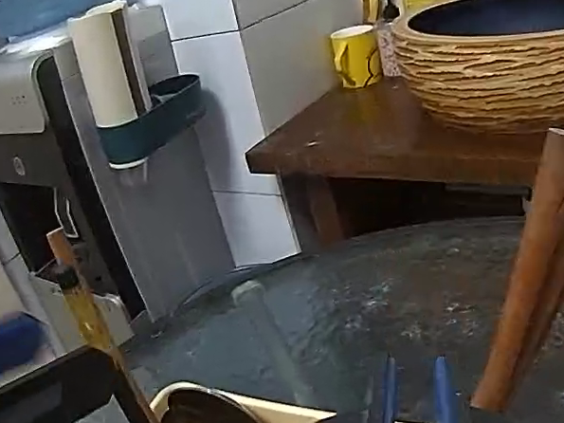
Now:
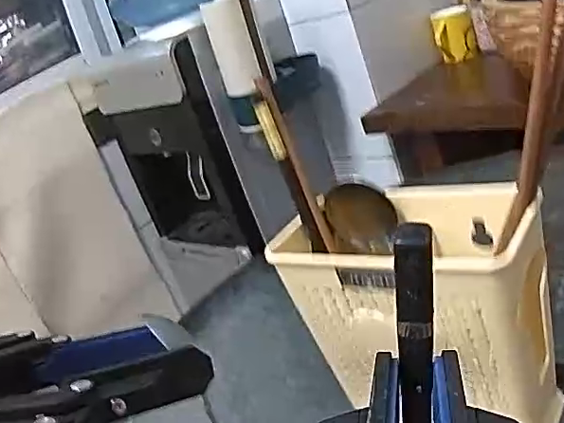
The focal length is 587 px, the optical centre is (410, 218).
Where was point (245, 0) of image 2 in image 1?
[118, 15]
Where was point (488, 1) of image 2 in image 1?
[399, 27]
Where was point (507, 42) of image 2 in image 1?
[418, 79]
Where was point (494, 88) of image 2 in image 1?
[399, 130]
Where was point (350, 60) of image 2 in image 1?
[237, 85]
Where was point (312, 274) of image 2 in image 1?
out of view
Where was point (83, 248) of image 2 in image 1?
out of view
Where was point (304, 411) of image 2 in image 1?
out of view
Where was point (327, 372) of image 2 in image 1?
out of view
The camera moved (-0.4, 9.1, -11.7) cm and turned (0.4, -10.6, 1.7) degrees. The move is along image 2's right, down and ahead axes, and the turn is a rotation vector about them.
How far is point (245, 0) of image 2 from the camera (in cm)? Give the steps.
Same point in image 1: (118, 15)
Lens distortion: too large to triangulate
Depth ≈ 87.1 cm
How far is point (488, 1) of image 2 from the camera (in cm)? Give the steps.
Same point in image 1: (399, 27)
Lens distortion: too large to triangulate
Depth ≈ 93.3 cm
